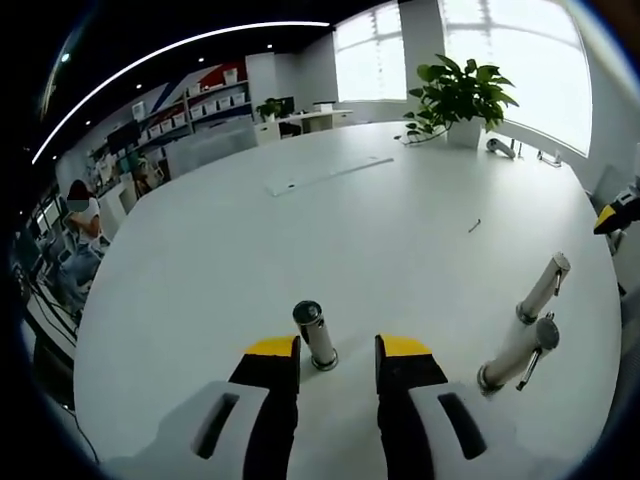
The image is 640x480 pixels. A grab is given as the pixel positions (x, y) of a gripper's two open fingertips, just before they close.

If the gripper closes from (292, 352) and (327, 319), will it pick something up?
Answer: Yes

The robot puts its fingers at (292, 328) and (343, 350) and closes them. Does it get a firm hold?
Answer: Yes

